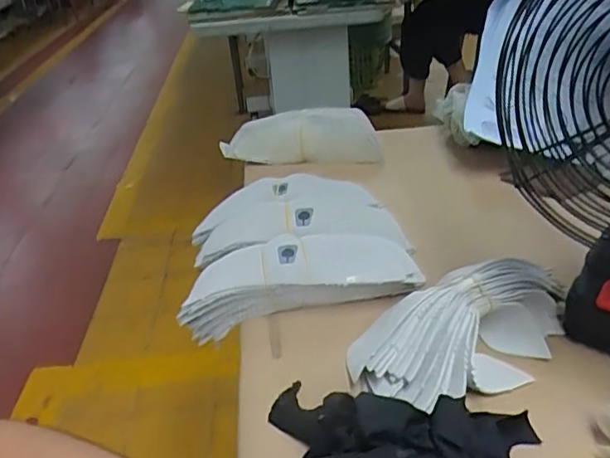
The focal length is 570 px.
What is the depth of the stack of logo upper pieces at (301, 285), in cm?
51.5
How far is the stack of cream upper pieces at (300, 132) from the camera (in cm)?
77.6
